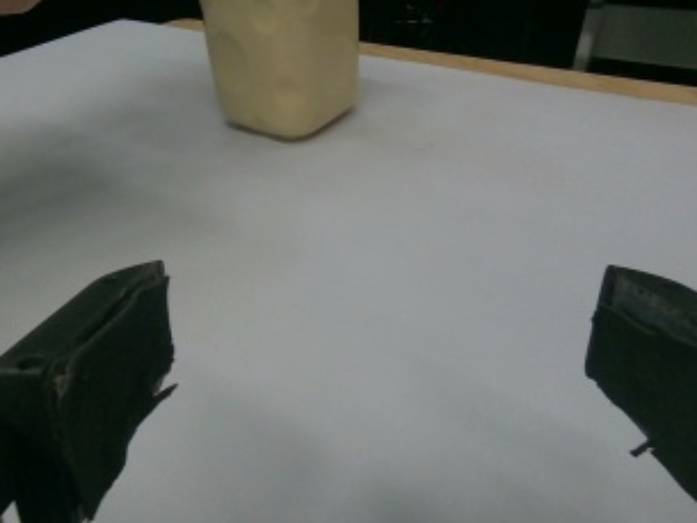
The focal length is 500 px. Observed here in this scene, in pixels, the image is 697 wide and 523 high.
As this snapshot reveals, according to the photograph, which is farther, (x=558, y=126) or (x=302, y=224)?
(x=558, y=126)

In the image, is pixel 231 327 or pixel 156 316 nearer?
pixel 156 316

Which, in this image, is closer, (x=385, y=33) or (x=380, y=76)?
(x=380, y=76)

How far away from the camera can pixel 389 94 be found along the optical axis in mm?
397

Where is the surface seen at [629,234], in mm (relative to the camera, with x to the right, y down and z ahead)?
(137, -13, 248)

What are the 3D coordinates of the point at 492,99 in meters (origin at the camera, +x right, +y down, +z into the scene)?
(0.109, -0.123, 0.381)

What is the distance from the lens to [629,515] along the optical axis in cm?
14.7

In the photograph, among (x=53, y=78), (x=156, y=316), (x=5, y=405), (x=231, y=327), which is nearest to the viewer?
(x=5, y=405)

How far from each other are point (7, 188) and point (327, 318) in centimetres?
23.8

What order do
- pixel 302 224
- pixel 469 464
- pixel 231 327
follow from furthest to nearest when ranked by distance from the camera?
1. pixel 302 224
2. pixel 231 327
3. pixel 469 464

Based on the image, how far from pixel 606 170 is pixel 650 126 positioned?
2.91 inches

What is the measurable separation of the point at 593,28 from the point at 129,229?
1.64 m

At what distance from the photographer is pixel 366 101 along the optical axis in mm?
388

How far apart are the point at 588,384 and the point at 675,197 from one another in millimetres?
149

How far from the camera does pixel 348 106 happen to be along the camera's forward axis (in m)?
0.36

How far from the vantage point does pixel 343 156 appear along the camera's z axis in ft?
1.05

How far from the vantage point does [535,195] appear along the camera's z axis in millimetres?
277

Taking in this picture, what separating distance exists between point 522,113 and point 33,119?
1.246 ft

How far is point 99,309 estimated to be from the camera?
0.07m

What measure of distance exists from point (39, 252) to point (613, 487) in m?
0.27

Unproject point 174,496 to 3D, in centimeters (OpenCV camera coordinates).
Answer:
(-5.5, 7.4, 15.3)

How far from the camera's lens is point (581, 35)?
1524 mm

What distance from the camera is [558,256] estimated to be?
0.24 m
